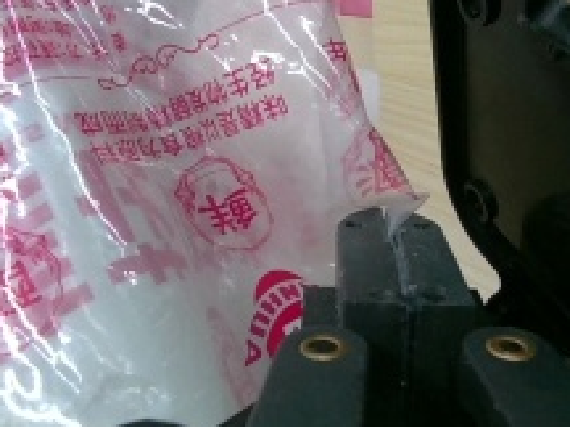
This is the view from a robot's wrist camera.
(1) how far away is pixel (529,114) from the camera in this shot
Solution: 9.4 cm
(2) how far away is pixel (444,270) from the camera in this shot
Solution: 8.8 cm
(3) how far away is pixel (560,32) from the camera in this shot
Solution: 7.5 cm
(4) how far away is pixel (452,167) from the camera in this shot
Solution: 13.1 cm
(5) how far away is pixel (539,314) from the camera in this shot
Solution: 11.6 cm
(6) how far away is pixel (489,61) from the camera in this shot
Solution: 10.0 cm
